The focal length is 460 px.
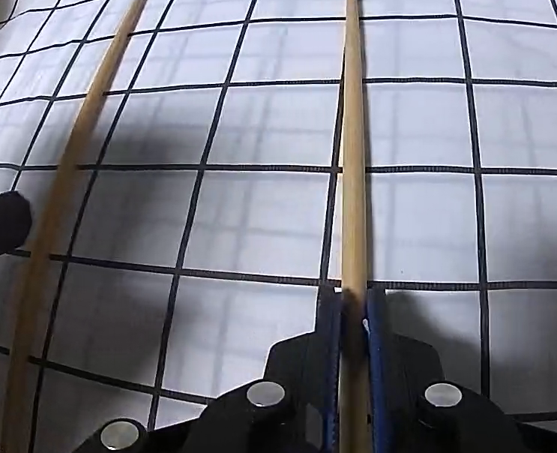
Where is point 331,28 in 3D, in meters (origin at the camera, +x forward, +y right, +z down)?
(0.180, 0.021, -0.083)

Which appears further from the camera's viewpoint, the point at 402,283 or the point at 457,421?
the point at 402,283

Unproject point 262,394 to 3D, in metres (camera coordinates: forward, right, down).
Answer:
(0.078, -0.003, 0.030)

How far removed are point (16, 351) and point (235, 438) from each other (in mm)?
118

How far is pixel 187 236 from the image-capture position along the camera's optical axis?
0.495 feet

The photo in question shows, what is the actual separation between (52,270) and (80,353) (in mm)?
35

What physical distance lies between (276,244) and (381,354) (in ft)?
0.200

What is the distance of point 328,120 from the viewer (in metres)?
0.159

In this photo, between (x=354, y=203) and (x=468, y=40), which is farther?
(x=468, y=40)

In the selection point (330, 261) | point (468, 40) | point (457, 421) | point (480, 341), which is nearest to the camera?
point (457, 421)

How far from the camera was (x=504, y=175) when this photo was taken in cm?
13.4

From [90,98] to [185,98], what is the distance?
1.90 inches

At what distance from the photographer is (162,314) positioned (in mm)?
141

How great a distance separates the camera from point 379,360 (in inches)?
3.47

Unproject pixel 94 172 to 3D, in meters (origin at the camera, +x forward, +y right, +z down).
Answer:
(0.172, -0.074, -0.020)

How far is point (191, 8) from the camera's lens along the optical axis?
0.207 meters

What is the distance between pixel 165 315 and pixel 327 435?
81 millimetres

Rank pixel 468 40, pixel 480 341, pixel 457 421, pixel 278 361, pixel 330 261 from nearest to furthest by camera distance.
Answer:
pixel 457 421 → pixel 278 361 → pixel 480 341 → pixel 330 261 → pixel 468 40

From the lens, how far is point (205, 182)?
15.9 cm

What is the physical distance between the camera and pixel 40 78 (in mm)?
211

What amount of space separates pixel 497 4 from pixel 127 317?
7.61 inches

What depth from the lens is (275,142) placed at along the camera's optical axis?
15.9cm

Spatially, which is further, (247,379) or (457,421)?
(247,379)
